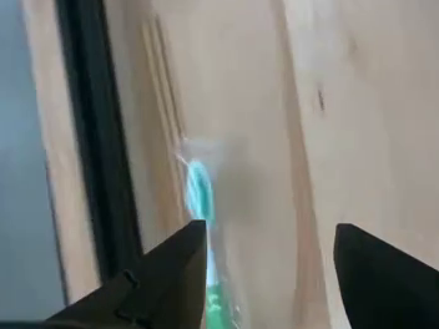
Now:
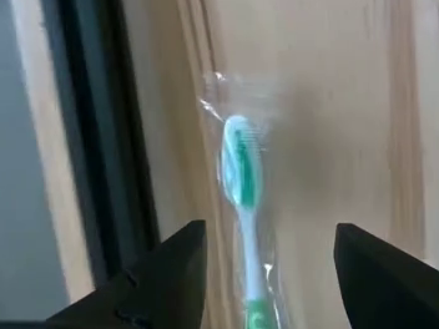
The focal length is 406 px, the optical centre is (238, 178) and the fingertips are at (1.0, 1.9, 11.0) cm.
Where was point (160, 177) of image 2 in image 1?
[143, 202]
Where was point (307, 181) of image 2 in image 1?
[243, 202]
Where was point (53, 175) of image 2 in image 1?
[63, 205]
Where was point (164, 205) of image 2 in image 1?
[145, 220]
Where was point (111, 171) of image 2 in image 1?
[111, 197]
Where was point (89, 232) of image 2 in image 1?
[95, 235]
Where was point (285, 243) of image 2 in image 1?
[230, 244]
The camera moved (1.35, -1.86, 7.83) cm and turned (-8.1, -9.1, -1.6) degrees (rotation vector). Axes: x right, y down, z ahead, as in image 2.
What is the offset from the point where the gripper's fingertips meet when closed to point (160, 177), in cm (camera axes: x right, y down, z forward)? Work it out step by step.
Same point in image 1: (143, 202)
Lens distortion: small
Without the rotation = (143, 202) rotated by (8.1, 9.1, 1.6) degrees = (209, 143)
Parallax in x = 209 - 160 = 49 px
Pixels from centre = 209 - 238 = -29 px
Depth = (focal length · move right - pixels from centre · move ahead) / parallax = (406 · 1.35 - (-29) · 7.83) / 49 = (548.1 - (-227.07)) / 49 = 775.17 / 49 = 15.8 cm
Right of the camera = (x - centre x) · depth / focal length = (160 - 238) · 15.8 / 406 = -3.0 cm
Down from the camera = (y - centre y) · depth / focal length = (177 - 178) · 15.8 / 406 = 0.0 cm
Offset = (right, down, depth) - fingertips = (-3.0, 0.0, 15.8) - (1.0, 1.9, 11.0) = (-4.0, -1.9, 4.8) cm
Between the fingers? no
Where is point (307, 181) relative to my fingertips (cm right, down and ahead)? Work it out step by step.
Same point in image 1: (243, 202)
Lens distortion: small
Without the rotation = (243, 202) rotated by (8.1, 9.1, 1.6) degrees = (308, 145)
Parallax in y = 145 - 181 = -36 px
Pixels from centre = 145 - 178 = -33 px
Depth = (focal length · move down - pixels from centre · move ahead) / parallax = (406 · (-1.86) - (-33) · 7.83) / (-36) = (-755.16 - (-258.39)) / (-36) = -496.77 / (-36) = 13.8 cm
Right of the camera = (x - centre x) · depth / focal length = (307 - 238) · 13.8 / 406 = 2.3 cm
Down from the camera = (y - centre y) · depth / focal length = (181 - 178) · 13.8 / 406 = 0.1 cm
Offset = (right, down, depth) - fingertips = (2.3, 0.1, 13.8) - (1.0, 1.9, 11.0) = (1.3, -1.8, 2.8) cm
Between the fingers? no
